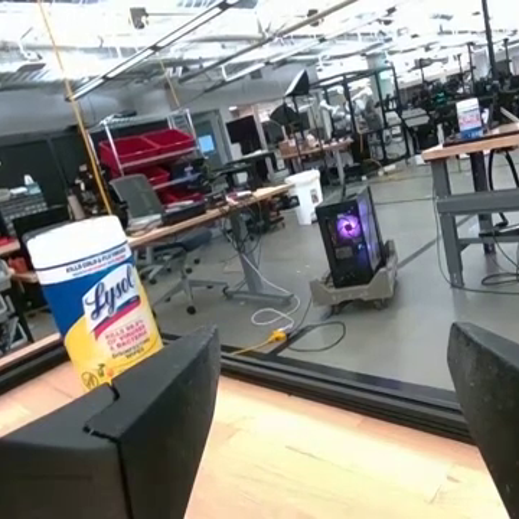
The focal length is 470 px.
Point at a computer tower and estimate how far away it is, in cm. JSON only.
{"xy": [348, 221], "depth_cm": 250.7}
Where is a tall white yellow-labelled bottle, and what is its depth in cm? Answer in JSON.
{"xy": [81, 257], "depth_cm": 50.3}
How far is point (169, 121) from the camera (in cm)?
481.2
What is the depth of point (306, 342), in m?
2.44
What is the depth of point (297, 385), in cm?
47.6
